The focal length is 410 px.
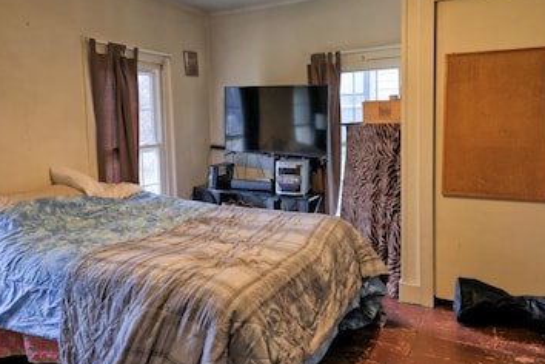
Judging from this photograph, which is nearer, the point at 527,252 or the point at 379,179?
the point at 527,252

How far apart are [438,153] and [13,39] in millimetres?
3036

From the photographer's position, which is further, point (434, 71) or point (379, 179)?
point (379, 179)

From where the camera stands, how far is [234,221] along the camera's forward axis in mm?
2642

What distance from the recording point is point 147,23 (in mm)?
3796

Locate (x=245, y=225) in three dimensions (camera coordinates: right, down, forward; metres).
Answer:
(-0.17, 0.26, 2.54)

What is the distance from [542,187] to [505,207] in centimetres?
25

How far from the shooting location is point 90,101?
130 inches

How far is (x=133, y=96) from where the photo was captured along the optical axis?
3612 millimetres

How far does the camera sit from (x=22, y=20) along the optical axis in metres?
2.78

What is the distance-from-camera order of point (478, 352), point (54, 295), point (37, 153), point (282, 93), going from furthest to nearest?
point (282, 93) > point (37, 153) > point (478, 352) > point (54, 295)

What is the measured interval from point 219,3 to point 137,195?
7.54ft

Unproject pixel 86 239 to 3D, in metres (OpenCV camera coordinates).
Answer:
(-0.99, 0.30, 2.22)

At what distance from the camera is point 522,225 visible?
2728mm

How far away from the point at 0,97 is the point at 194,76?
83.3 inches

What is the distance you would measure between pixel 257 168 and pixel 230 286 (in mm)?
2989

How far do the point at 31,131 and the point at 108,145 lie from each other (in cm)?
63

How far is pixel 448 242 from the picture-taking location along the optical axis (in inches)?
116

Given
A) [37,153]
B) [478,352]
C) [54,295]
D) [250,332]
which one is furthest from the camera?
[37,153]

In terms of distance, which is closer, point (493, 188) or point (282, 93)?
point (493, 188)

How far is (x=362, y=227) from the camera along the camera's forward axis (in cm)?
346

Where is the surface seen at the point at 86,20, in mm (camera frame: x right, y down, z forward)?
(-1505, -1308, 3219)

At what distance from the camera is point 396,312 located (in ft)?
9.70
